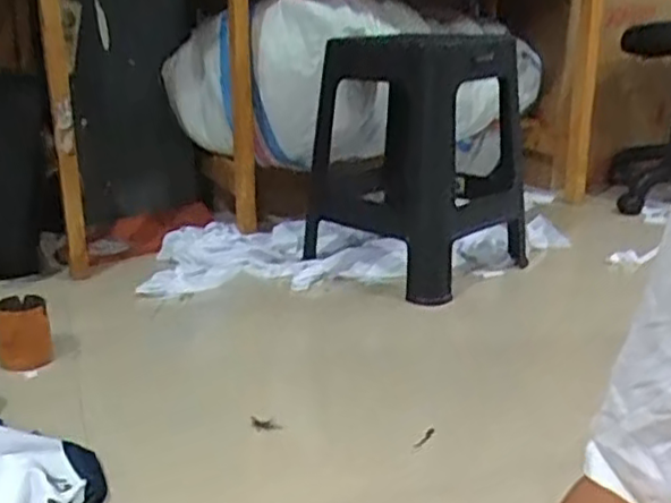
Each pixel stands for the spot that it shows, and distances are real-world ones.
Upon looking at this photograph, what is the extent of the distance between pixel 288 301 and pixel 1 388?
1.843ft

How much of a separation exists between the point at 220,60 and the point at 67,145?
17.51 inches

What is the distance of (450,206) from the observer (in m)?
1.493

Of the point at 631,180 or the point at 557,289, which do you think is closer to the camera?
the point at 557,289

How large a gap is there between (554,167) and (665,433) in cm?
181.4

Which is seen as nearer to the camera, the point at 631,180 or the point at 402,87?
the point at 402,87

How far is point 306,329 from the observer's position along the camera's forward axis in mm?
1388

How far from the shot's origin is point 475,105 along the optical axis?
2005 mm

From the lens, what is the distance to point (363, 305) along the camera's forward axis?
145.7cm

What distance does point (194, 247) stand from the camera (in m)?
1.563

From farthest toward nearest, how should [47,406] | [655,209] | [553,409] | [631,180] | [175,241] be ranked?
[631,180] > [655,209] > [175,241] > [553,409] > [47,406]

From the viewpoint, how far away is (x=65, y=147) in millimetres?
1384

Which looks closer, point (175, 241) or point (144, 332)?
point (144, 332)

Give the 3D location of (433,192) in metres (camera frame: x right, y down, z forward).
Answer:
(0.186, -0.113, 1.472)

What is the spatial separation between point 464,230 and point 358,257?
239 millimetres

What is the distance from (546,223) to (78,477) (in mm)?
1237

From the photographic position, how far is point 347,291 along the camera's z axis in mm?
1489

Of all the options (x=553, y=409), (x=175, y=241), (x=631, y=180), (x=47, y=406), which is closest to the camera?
(x=47, y=406)

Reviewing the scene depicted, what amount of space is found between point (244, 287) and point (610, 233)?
1.091 metres

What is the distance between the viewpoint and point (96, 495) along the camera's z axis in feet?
2.730

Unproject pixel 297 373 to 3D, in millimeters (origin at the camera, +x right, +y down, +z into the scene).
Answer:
(-65, 207, 1306)

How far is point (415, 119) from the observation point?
4.773 feet

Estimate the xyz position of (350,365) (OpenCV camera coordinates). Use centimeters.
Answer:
(2.6, 19.8, 133.9)
